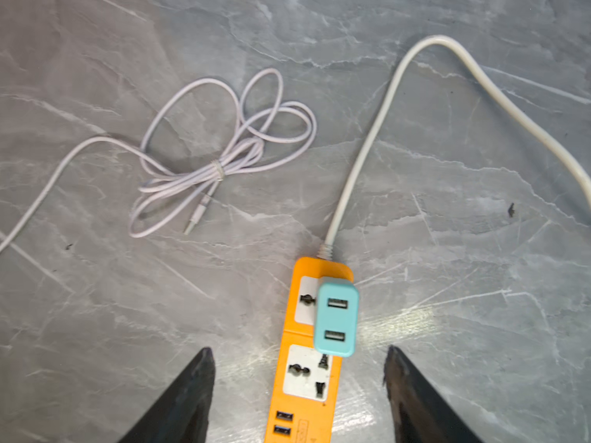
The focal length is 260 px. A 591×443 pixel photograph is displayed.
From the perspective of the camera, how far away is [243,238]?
24.7 centimetres

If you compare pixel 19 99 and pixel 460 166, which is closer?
pixel 460 166

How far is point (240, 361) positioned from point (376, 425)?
12.9 cm

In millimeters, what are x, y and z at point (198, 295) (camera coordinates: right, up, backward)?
(-89, -63, -244)

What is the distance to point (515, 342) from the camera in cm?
22.9

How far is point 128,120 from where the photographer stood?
10.36 inches

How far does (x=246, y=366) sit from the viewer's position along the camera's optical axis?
236 millimetres

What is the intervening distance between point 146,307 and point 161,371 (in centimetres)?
5.4

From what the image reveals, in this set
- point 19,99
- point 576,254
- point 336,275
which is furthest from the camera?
point 19,99

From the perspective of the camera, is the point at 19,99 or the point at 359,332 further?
the point at 19,99

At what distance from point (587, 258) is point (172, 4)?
0.470 m

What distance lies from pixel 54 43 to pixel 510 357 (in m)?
0.530

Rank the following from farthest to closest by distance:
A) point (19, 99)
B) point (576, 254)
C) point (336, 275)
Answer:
1. point (19, 99)
2. point (576, 254)
3. point (336, 275)

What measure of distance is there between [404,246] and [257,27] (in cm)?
25.5

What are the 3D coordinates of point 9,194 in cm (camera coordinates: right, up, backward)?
(-28.1, 2.5, -26.0)

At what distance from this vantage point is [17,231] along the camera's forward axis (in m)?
0.255

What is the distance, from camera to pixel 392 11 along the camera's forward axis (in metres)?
0.264

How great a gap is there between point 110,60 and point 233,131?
150mm

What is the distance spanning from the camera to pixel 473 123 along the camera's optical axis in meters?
0.249

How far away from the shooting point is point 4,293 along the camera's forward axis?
0.251 meters

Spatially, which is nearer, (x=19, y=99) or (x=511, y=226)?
(x=511, y=226)

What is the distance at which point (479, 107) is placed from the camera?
0.821 feet

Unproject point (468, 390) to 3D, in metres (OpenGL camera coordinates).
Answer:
(0.150, -0.136, -0.228)
